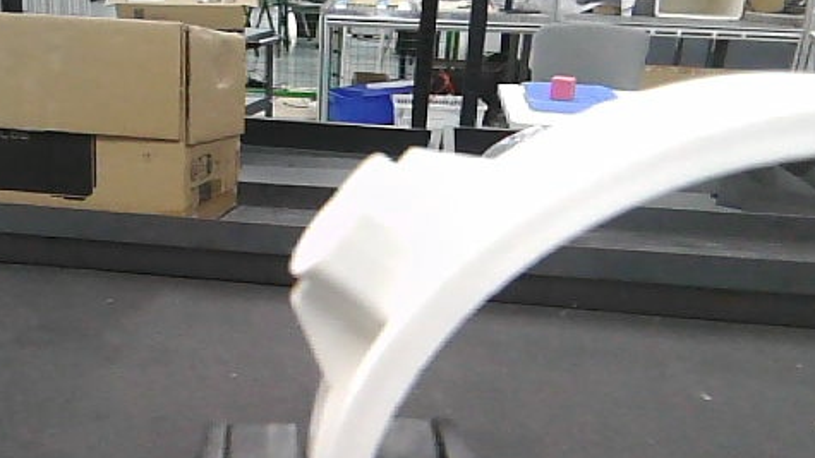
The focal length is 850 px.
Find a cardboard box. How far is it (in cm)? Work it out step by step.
Location: (91, 114)
Opposite edges: (15, 201), (26, 16)
Size in the image = √((26 − 15)² + (201 − 16)²) = 185 px
Physical size ≈ 21.8 cm
Distance = focal length × physical size ÷ size in the image = 850 × 21.8 ÷ 185 = 100.2 cm
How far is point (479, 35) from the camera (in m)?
1.910
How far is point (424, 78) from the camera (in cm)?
191.3
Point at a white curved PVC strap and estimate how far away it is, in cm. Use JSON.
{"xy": [426, 234], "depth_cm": 8.7}
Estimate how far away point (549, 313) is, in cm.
94.6
